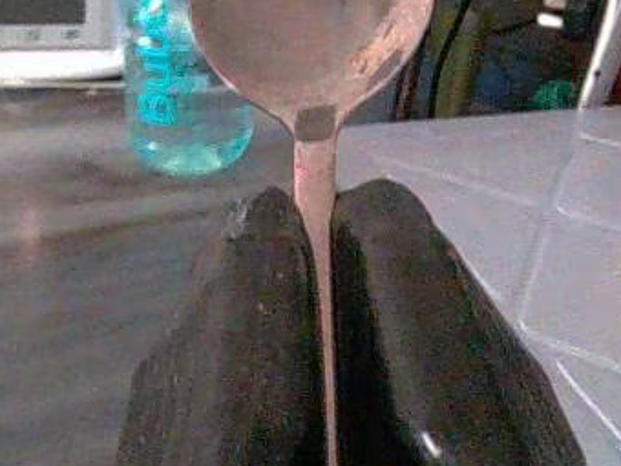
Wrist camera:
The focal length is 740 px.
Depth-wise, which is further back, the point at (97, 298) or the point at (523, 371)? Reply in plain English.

Between the point at (97, 298) and the point at (523, 371), the one lying at greater depth is the point at (97, 298).

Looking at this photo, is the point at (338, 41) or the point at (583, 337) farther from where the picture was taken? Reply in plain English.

Of the point at (338, 41) and the point at (583, 337), the camera is farther from the point at (583, 337).

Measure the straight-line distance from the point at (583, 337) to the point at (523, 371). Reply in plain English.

distance from the point at (583, 337) to the point at (523, 371) is roughly 22.6 centimeters

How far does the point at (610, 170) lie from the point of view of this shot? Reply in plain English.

From the viewpoint of this photo, the point at (610, 170) is 40.8 centimeters away.

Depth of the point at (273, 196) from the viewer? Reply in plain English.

Seen from the camera, the point at (273, 196) lies at a depth of 9.6 centimeters.

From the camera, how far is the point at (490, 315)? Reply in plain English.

The distance from the camera to the point at (490, 315) is 7.2 centimeters.

